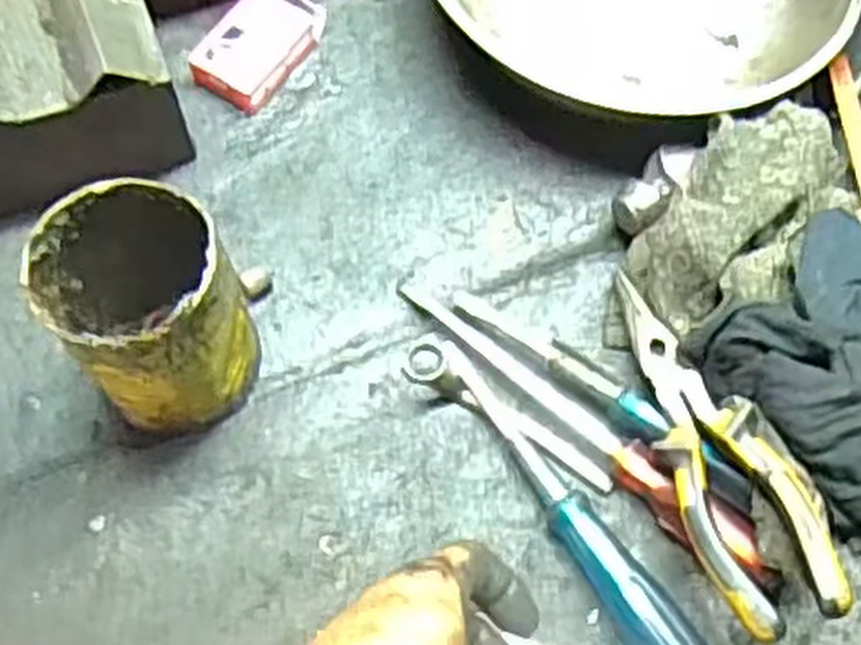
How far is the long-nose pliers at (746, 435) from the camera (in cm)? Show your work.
Opposite edges: (620, 269), (844, 616)
Physical size parallel to the image plane ≈ 18.8 cm
Size in pixels = √((844 − 620)² + (616 − 269)²) = 413 px
Focal length ≈ 1050 px
Depth = focal length × physical size ÷ size in pixels = 1050 × 18.8 ÷ 413 = 47.8 cm
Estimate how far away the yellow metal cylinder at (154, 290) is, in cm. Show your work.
Opposite edges: (83, 186), (200, 428)
Physical size parallel to the image plane ≈ 12.0 cm
Size in pixels = √((200 − 83)² + (428 − 186)²) = 269 px
Depth = focal length × physical size ÷ size in pixels = 1050 × 12.0 ÷ 269 = 46.8 cm
